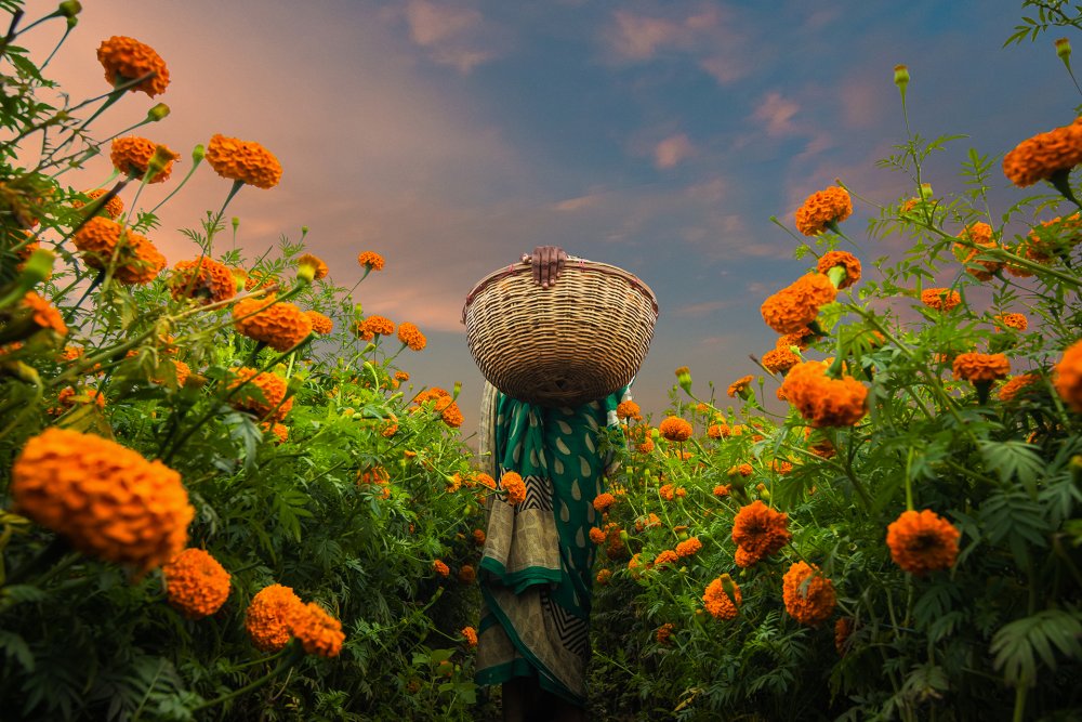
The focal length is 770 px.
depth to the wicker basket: 2.35 meters
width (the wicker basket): 0.58 meters
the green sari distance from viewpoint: 2.55 meters
